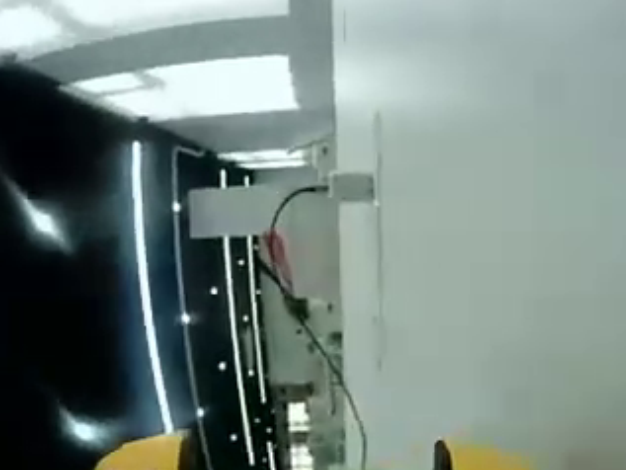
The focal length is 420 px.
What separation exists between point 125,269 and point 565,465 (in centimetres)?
407.3

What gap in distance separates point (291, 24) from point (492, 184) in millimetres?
2223

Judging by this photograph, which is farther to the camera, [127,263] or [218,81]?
[127,263]

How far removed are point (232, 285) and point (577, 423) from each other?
5860 mm

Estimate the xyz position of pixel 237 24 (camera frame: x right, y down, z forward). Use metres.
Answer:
(-0.417, -1.136, 2.032)

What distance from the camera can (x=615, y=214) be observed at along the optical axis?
0.274 ft

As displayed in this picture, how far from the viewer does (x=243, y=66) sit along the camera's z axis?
2766 mm

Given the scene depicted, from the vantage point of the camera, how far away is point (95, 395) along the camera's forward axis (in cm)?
305.4

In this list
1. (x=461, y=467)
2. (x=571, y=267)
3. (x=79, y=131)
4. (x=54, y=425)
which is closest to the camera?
(x=461, y=467)

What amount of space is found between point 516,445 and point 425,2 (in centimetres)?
24.6

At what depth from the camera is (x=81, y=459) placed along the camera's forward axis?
2669 mm

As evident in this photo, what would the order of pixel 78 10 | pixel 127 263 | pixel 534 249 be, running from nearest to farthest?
pixel 534 249, pixel 78 10, pixel 127 263

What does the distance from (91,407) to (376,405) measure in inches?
132.75

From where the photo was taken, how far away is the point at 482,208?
0.172 metres

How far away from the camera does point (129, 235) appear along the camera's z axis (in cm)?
381.0

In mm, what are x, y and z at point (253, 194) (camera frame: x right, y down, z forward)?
(-779, -532, 5449)

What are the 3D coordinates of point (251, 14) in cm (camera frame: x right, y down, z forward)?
(-32.7, -113.3, 192.4)

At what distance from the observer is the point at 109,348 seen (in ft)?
11.042

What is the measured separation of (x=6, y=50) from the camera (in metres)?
1.788

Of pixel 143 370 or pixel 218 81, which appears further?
pixel 143 370

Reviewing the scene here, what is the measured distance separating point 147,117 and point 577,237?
4.573m

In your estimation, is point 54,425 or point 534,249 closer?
point 534,249

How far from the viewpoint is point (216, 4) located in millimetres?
1784
